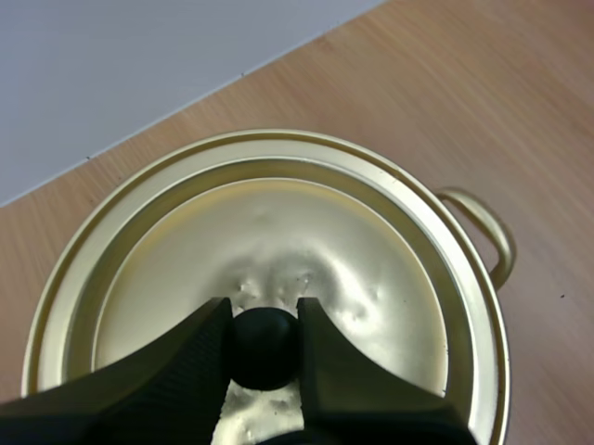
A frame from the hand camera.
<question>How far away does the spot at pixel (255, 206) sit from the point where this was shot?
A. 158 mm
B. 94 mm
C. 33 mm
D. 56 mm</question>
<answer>A.</answer>
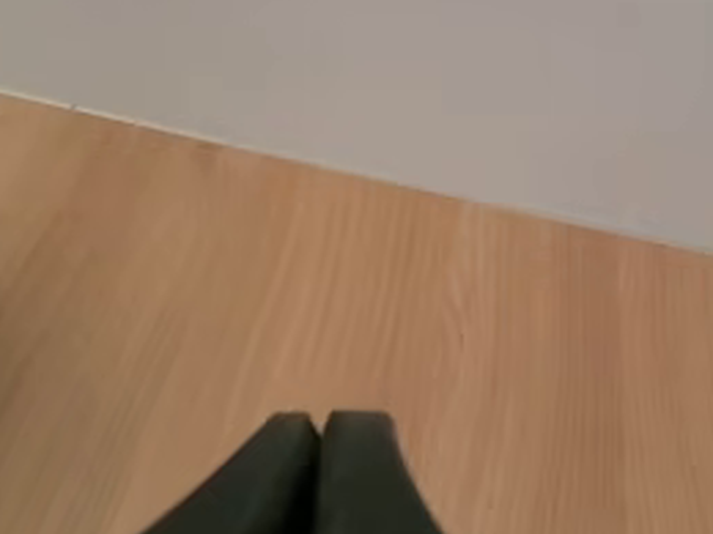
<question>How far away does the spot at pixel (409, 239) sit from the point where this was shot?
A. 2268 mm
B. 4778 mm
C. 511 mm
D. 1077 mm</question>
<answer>C.</answer>
